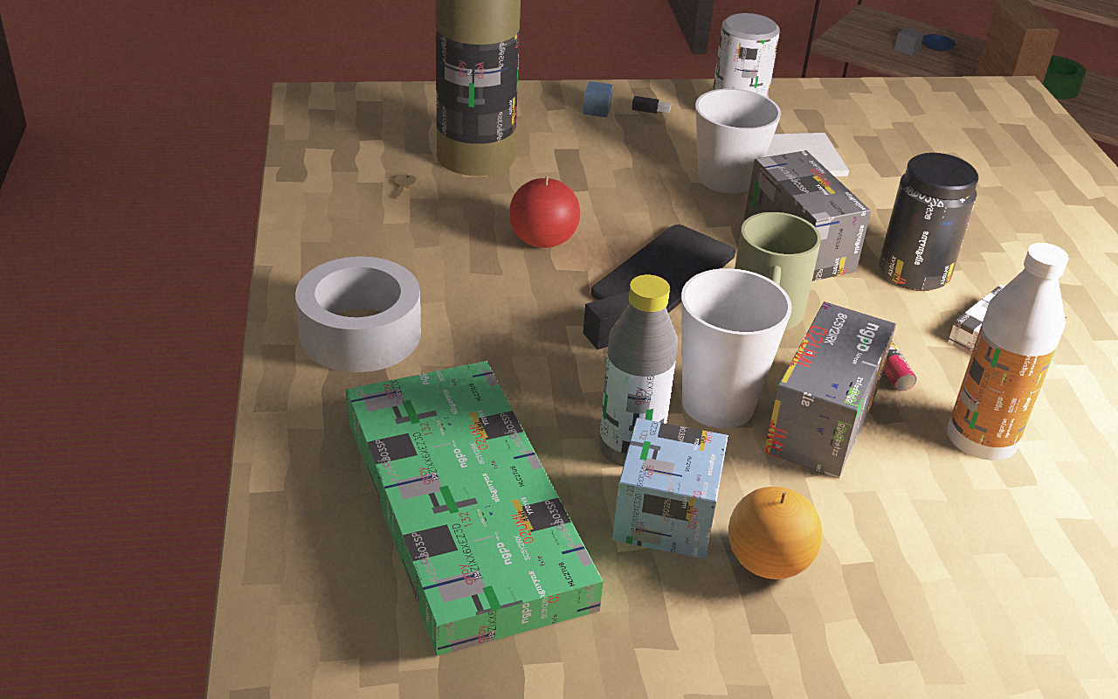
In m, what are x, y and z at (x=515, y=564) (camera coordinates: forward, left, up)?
(0.894, 0.031, -0.154)

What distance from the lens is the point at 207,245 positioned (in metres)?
2.532

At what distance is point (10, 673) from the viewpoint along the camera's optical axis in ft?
5.624

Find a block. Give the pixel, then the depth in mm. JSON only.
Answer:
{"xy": [597, 99], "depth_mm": 1480}

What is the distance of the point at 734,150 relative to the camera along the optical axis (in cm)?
132.8

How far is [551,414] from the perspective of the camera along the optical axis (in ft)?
3.520

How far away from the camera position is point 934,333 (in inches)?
46.96

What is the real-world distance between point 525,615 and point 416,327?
33.6 centimetres

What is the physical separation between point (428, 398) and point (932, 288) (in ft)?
1.743

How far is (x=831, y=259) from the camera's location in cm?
123.9

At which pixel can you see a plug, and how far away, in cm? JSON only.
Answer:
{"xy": [650, 105], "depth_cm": 150.1}

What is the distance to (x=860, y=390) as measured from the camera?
1002 millimetres

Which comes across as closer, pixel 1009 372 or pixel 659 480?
pixel 659 480

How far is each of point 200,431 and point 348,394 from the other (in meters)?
1.168

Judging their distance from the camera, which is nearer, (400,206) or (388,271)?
(388,271)

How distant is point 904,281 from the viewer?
123.8 cm

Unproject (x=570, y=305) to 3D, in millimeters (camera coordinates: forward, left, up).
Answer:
(1196, -11, 42)

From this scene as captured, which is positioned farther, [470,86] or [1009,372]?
[470,86]

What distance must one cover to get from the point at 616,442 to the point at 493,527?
145 millimetres
